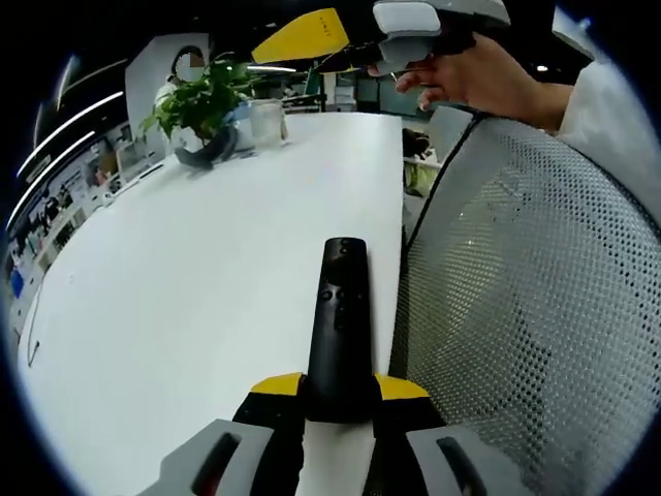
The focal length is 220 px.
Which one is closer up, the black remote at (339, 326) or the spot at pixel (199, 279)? black remote at (339, 326)
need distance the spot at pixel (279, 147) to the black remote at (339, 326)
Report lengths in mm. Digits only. 539
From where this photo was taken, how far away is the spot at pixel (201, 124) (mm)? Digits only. 404
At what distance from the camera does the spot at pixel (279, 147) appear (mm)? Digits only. 500
